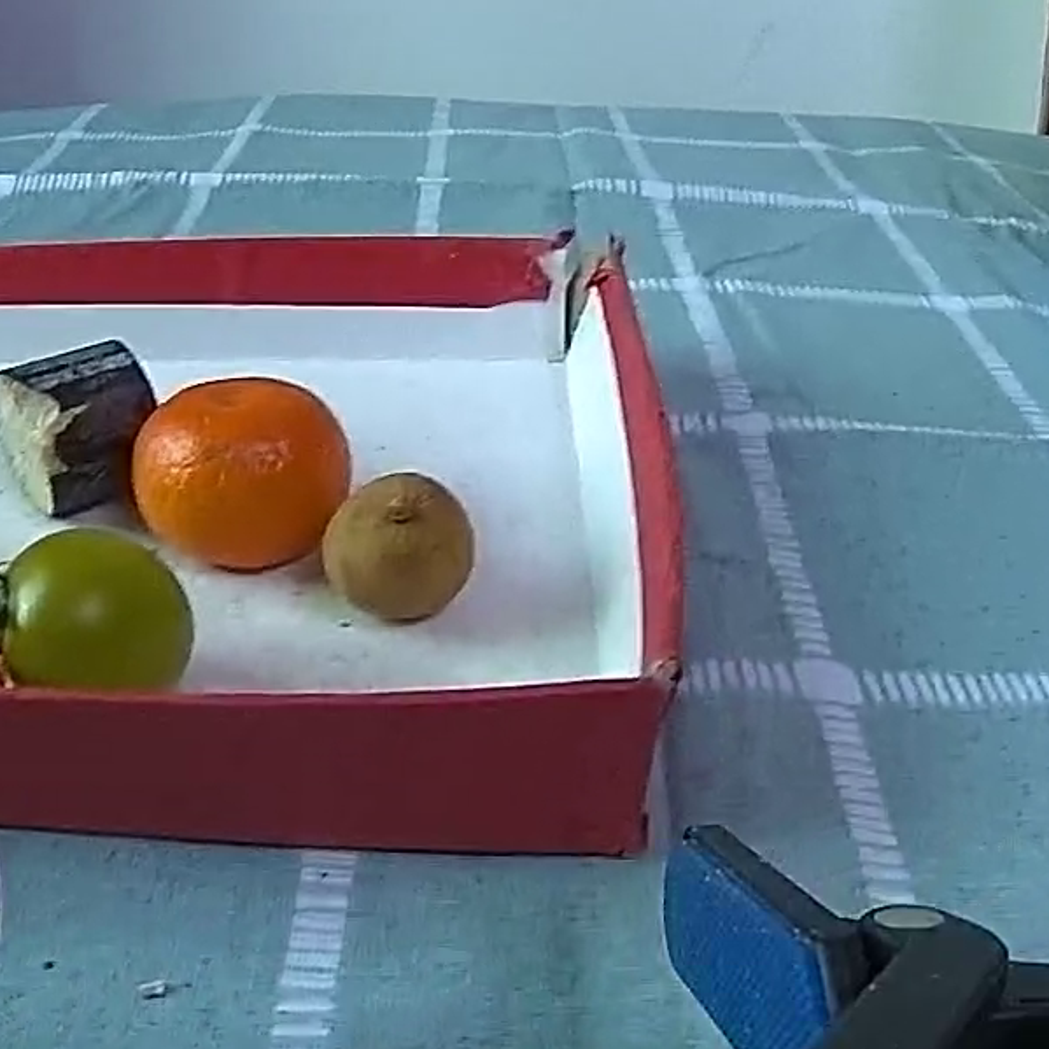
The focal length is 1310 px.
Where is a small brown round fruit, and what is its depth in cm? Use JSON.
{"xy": [400, 542], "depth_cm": 24.6}
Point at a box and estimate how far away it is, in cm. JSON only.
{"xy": [487, 368], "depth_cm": 35.1}
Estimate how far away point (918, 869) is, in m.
0.19
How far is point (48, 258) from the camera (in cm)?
35.7
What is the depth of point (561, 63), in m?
1.10
